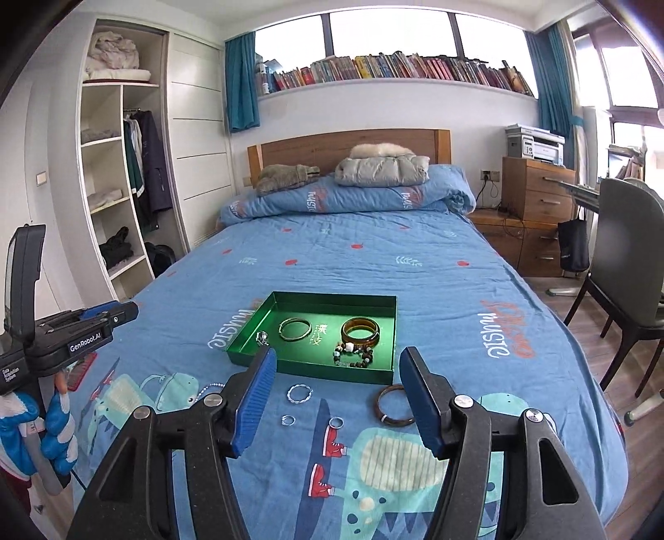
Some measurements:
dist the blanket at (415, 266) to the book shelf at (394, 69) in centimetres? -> 166.5 cm.
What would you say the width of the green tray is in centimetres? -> 31.0 cm.
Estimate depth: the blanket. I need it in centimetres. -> 76.4 cm.
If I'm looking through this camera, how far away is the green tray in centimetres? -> 37.5 cm.
